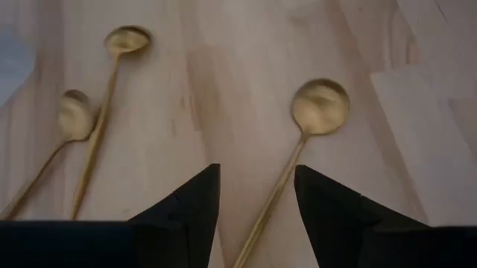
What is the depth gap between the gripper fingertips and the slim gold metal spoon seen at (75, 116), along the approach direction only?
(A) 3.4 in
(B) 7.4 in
A
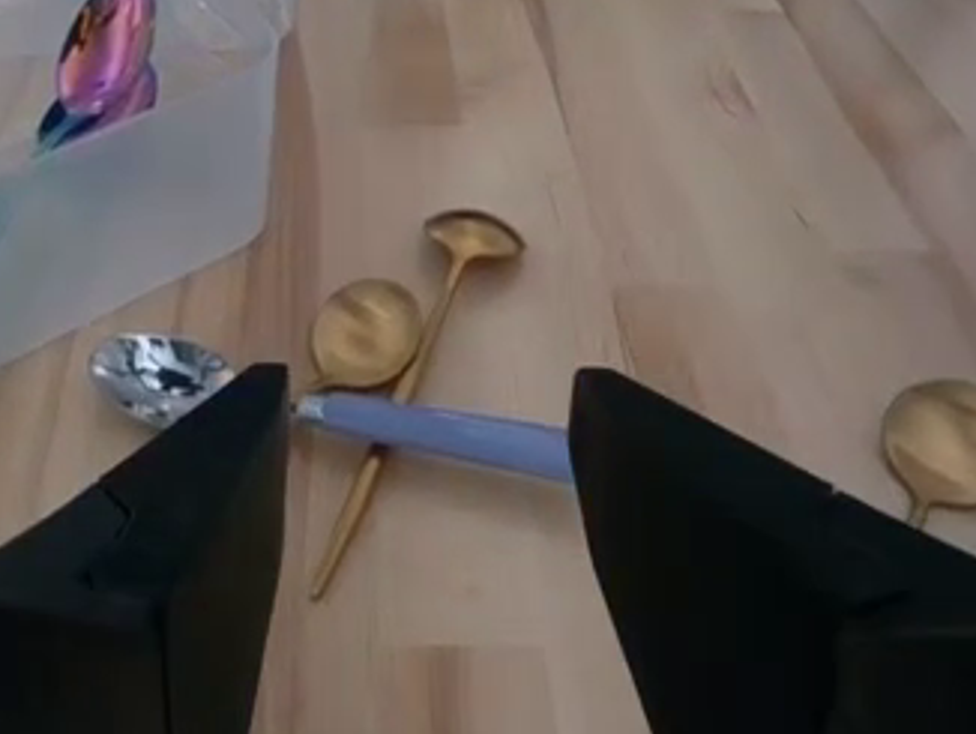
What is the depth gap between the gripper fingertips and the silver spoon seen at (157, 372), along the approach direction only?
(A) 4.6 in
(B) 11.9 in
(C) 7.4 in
C
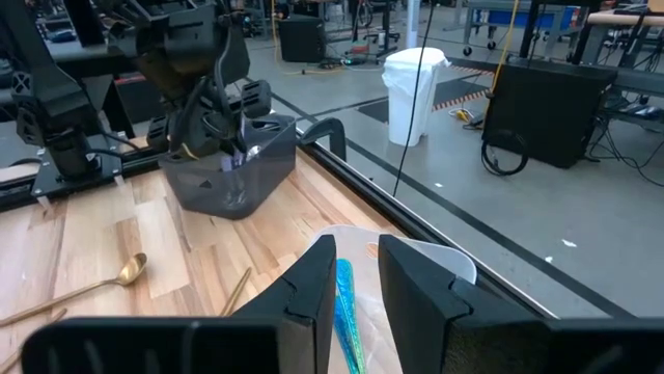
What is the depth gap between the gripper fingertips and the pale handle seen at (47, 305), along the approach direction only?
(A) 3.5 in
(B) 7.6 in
B
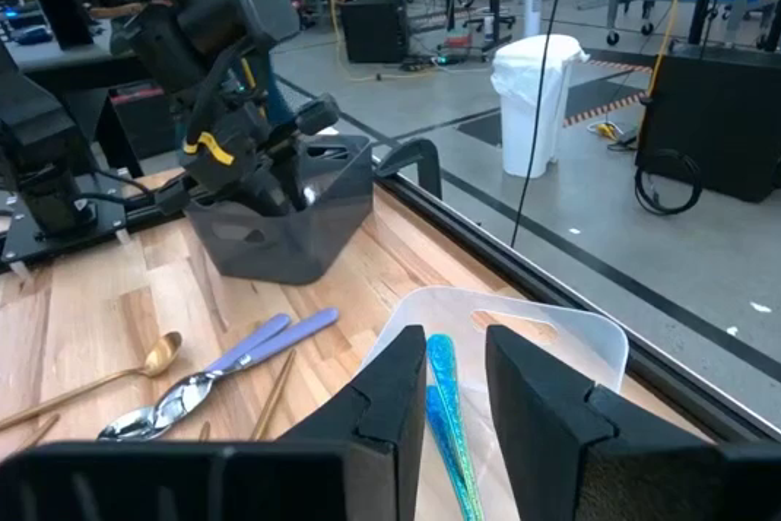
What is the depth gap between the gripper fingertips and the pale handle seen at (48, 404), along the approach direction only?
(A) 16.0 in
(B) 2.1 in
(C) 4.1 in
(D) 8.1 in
D
